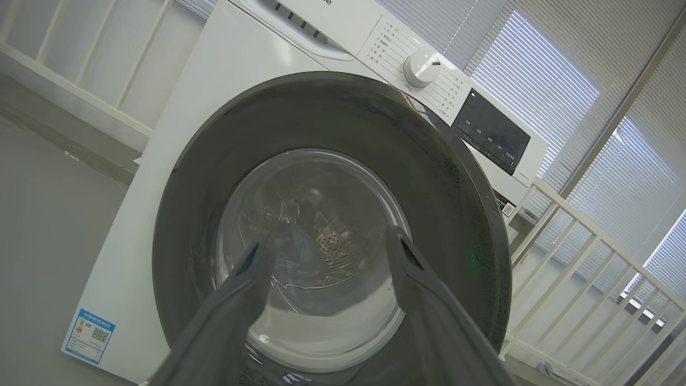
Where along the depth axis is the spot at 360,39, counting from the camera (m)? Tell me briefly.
The spot at 360,39 sits 0.402 m from the camera.

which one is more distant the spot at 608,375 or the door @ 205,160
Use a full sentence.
Of the spot at 608,375 and the door @ 205,160, the one with the larger depth is the spot at 608,375.

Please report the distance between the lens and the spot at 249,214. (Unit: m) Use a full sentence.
The distance from the camera to the spot at 249,214 is 0.431 m.

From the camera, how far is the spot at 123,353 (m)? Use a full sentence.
In camera coordinates, the spot at 123,353 has a depth of 0.460 m.

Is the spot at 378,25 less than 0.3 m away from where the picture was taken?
No

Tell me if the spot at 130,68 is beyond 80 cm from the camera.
Yes

